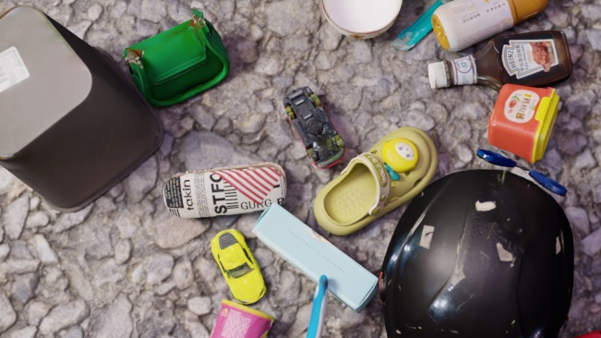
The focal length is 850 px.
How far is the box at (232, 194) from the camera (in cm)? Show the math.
Endpoints: (164, 197), (286, 183)
True size ≈ 16.8 cm
Apparent size = √((286 − 164)² + (197 − 183)²) = 123 px
Depth = focal length × true size ÷ apparent size = 850 × 16.8 ÷ 123 = 116.1 cm
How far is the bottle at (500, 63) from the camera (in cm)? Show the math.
Endpoints: (428, 67), (571, 56)
True size ≈ 20.0 cm
Apparent size = √((571 − 428)² + (67 − 56)²) = 143 px
Depth = focal length × true size ÷ apparent size = 850 × 20.0 ÷ 143 = 118.9 cm
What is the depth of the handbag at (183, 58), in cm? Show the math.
Endpoints: (137, 86), (220, 36)
True size ≈ 13.2 cm
Apparent size = √((220 − 137)² + (86 − 36)²) = 97 px
Depth = focal length × true size ÷ apparent size = 850 × 13.2 ÷ 97 = 115.7 cm
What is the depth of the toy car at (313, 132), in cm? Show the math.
Endpoints: (293, 90), (335, 165)
True size ≈ 11.8 cm
Apparent size = √((335 − 293)² + (165 − 90)²) = 86 px
Depth = focal length × true size ÷ apparent size = 850 × 11.8 ÷ 86 = 116.6 cm
